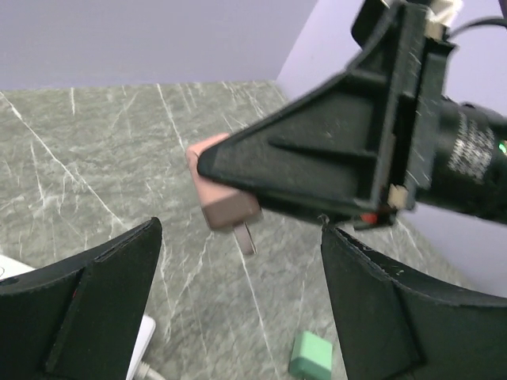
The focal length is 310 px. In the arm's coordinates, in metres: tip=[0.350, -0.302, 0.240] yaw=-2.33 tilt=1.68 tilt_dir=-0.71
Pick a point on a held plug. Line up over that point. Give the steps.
Held plug: at (226, 198)
Where the gripper would land: (240, 228)
Gap right in the image: about -0.012 m
Gap up in the image: about 0.005 m
Image right, in the arm's axes = (cos(yaw), sin(yaw)) = (cos(-2.33), sin(-2.33)) = (-0.688, -0.725)
Image up, in the arm's axes = (-sin(yaw), cos(yaw)) = (0.725, -0.688)
Move = gap right * image right + gap up * image up = -0.012 * (-0.688, -0.725) + 0.005 * (0.725, -0.688) = (0.012, 0.005) m
New position = tip + move = (0.350, -0.302) + (0.012, 0.005) = (0.362, -0.297) m
Length of the move = sqrt(0.012^2 + 0.005^2) = 0.013 m
Already lined up (within 0.02 m)? 0.013 < 0.02, so yes
